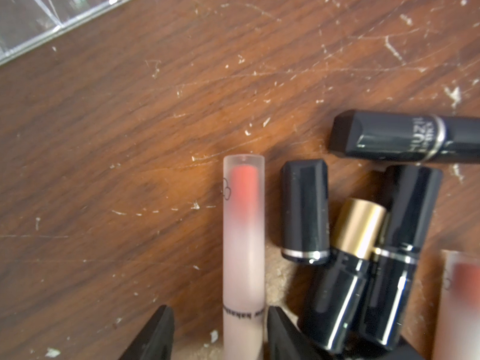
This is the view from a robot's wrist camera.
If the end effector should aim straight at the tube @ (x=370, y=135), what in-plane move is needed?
right: 2.5 in, up: 2.8 in
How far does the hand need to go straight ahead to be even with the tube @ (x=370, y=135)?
roughly 1.0 in
